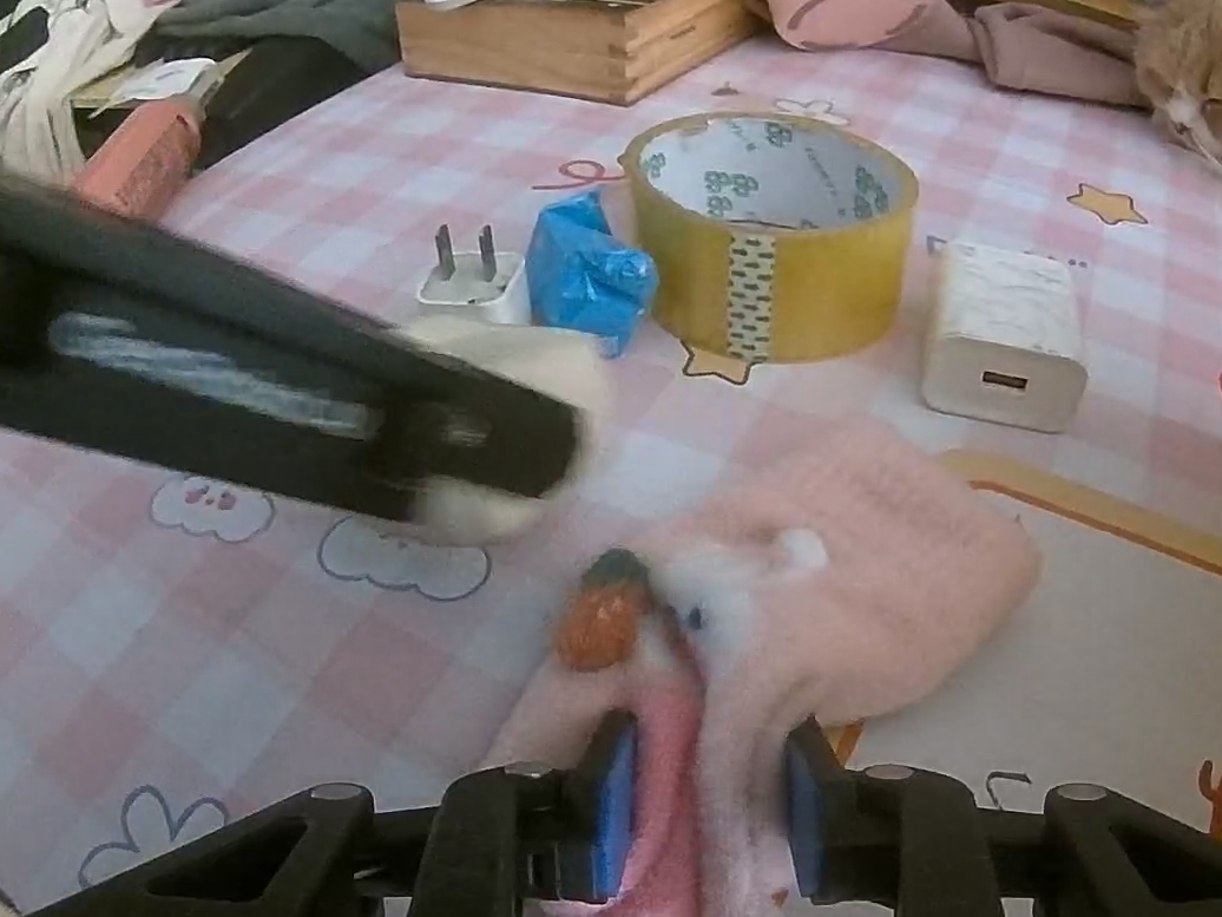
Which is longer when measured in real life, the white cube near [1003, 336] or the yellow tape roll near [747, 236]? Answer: yellow tape roll
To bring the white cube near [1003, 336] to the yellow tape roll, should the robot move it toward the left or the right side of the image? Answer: left
